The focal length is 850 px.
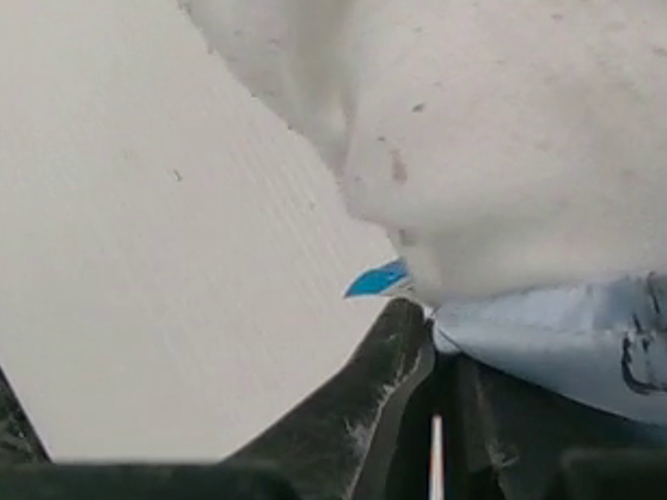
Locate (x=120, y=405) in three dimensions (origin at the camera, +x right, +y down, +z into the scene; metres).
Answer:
(-0.090, 0.066, 0.383)

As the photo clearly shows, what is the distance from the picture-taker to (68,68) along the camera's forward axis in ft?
1.198

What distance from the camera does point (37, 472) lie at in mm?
36

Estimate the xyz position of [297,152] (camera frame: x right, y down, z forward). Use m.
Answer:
(-0.012, -0.036, 0.315)

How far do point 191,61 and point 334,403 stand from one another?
257 millimetres

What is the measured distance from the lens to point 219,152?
1.092ft

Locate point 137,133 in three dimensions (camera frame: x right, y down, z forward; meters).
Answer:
(-0.077, -0.047, 0.352)

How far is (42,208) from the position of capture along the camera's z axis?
38.6cm

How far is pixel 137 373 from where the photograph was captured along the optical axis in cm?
37.5

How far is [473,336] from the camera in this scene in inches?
4.69

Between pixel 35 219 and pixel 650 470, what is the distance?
1.259 ft

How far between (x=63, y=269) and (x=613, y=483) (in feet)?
1.229

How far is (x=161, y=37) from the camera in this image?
0.337 meters

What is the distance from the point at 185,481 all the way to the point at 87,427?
0.380m

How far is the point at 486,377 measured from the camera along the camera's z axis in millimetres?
105

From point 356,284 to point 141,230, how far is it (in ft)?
0.325

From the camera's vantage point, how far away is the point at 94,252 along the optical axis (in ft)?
1.230
